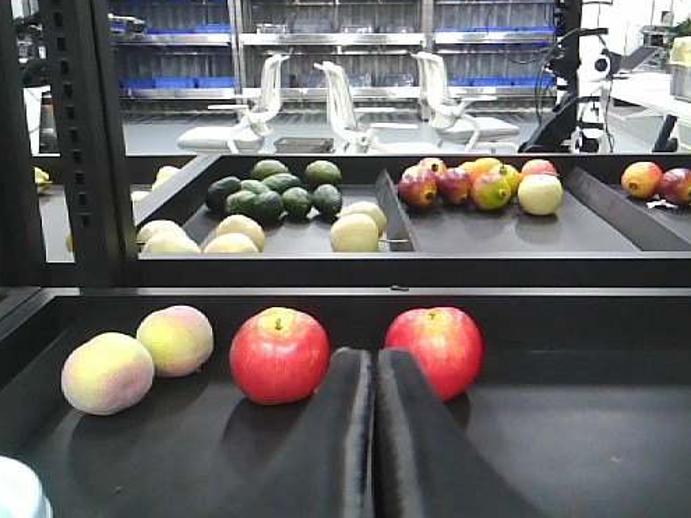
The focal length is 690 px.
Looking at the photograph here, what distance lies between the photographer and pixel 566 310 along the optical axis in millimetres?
784

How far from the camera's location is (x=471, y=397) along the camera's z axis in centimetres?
70.8

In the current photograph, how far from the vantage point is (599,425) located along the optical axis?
653mm

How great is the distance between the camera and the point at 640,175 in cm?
138.0

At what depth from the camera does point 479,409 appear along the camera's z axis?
68.5 cm

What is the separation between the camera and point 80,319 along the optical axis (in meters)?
0.82

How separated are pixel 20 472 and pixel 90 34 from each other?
55.4cm

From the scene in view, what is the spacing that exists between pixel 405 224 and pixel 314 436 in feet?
3.40

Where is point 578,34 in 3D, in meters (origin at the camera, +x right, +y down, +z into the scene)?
(0.741, -0.717, 2.155)

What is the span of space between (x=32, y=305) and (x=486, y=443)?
51.4cm

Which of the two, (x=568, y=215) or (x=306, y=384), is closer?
(x=306, y=384)

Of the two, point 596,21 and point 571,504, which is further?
point 596,21

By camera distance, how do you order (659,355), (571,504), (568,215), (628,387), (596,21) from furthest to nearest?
1. (596,21)
2. (568,215)
3. (659,355)
4. (628,387)
5. (571,504)

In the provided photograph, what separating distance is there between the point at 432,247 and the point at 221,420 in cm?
55.9

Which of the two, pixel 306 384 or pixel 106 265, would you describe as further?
pixel 106 265

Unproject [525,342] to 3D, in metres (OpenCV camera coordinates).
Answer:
(0.209, 0.097, 0.801)

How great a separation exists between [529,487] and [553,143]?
198.1 cm

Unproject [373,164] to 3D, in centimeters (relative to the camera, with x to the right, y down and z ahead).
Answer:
(6.3, -21.7, 156.6)

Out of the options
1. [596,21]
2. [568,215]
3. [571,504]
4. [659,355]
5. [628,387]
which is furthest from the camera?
[596,21]

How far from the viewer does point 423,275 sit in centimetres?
89.6

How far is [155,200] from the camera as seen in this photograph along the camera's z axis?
1208 mm

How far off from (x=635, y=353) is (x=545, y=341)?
0.10m

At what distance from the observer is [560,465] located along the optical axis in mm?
598
